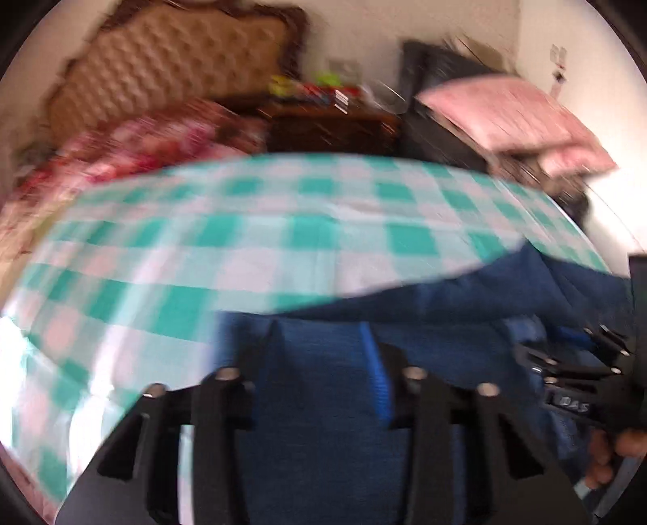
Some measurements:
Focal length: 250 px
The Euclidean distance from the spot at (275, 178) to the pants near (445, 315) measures 0.31 metres.
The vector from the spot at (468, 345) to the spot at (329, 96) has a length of 1.13 metres.
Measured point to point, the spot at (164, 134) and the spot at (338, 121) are 0.65 metres apart.
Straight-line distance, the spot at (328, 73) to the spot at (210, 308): 1.36 metres.
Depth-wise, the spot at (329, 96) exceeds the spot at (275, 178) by 0.57 metres.
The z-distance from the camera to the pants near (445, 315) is 0.19 metres.
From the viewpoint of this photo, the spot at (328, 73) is 1.04 metres away.
